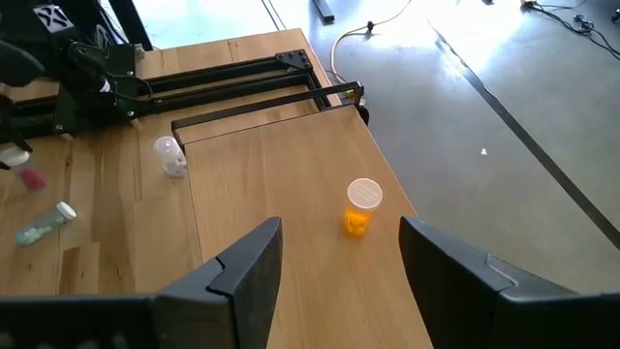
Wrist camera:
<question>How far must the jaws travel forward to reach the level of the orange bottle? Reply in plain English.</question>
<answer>Something like 11.9 centimeters.</answer>
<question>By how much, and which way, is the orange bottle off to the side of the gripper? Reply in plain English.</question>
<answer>Looks like 2.5 centimeters to the right.</answer>
